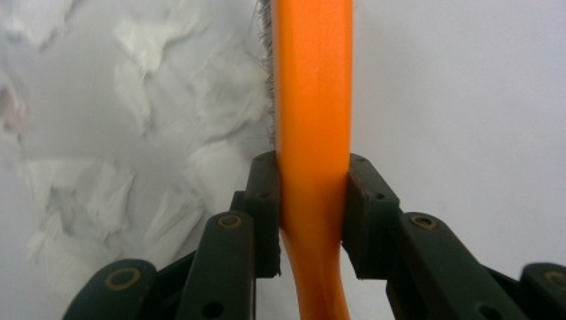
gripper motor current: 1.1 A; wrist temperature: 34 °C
depth of pixel x=191, y=36 Answer: Pixel x=191, y=36 sits about 18.0cm away.
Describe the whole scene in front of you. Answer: My two black gripper fingers are on either side of a long, smooth orange object that looks like a handle, with dark bristles along its left edge. To the left, crumpled whitish pieces that look like paper or tissue lie scattered on a pale grey surface. The right side is plain and light-coloured, with nothing else on it.
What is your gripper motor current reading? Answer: 1.1 A
The scraps at pixel x=134, y=92 are less than 8cm from camera, true? Answer: No.
farther from camera: pixel x=244, y=226 or pixel x=112, y=52? Answer: Pixel x=112, y=52.
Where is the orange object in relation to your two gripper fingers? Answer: Between them
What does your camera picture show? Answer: It shows a black two-fingered gripper around an orange, handle-like object with dark bristles, with crumpled whitish pieces scattered to the left on a pale surface.
Find out if pixel x=455, y=59 is farther than 50cm from the camera Answer: No.
